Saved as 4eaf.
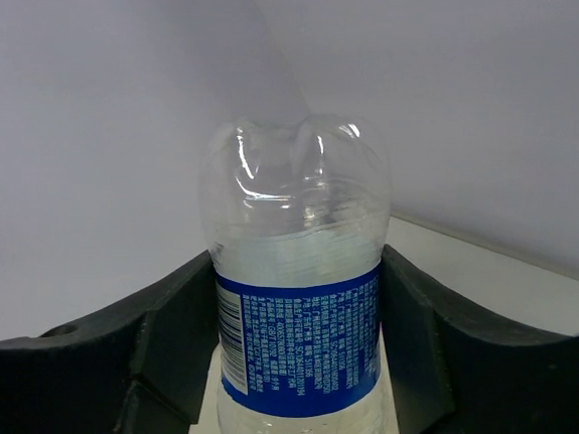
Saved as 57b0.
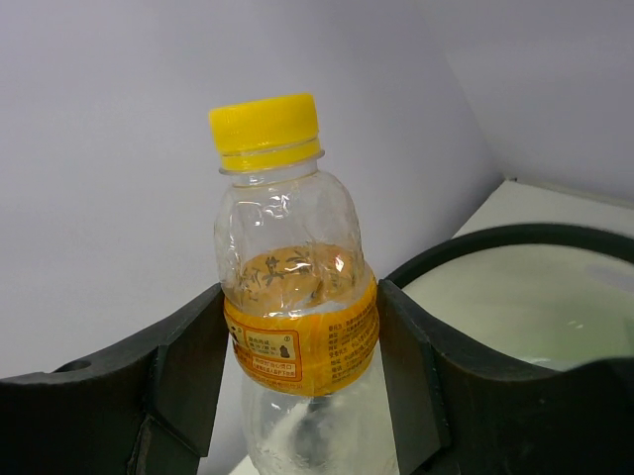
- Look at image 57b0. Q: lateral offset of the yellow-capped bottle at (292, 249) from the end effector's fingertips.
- 0.1 inches to the left
